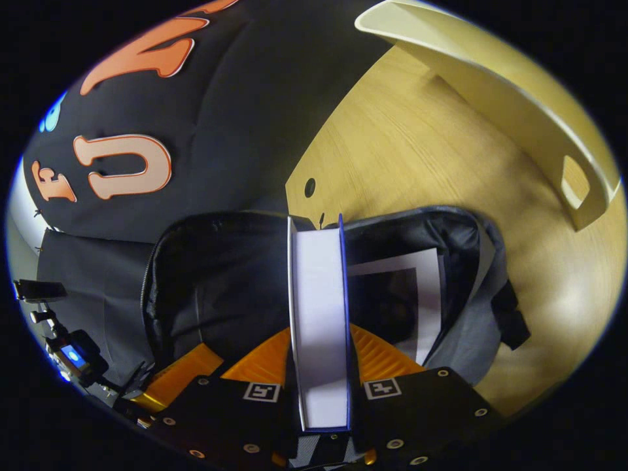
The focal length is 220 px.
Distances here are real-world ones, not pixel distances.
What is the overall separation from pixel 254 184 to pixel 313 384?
2.004 feet

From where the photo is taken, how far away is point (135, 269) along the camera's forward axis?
1.724 ft

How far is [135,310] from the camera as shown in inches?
19.96

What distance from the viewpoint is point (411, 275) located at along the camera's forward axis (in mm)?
234

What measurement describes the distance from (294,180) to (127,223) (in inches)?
23.31

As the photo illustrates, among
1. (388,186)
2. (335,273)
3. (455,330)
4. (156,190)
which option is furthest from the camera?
(156,190)

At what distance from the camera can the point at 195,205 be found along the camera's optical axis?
23.43 inches

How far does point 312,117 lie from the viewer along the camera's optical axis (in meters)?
0.471

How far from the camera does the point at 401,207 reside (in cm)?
31.1

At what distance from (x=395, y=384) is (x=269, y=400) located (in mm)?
49

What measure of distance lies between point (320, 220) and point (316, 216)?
25 mm

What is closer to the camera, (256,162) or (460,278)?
(460,278)

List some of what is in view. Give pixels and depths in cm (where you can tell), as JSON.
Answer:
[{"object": "bookshelf", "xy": [482, 85]}, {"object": "book", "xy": [319, 320], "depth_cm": 11.8}]

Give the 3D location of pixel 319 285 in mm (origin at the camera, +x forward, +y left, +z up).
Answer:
(126, -4, -34)

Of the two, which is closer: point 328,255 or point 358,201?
point 328,255

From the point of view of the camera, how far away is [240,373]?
0.255 feet

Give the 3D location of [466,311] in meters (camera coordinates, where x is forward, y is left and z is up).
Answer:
(0.172, -0.162, -0.085)

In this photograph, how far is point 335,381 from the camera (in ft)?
0.338
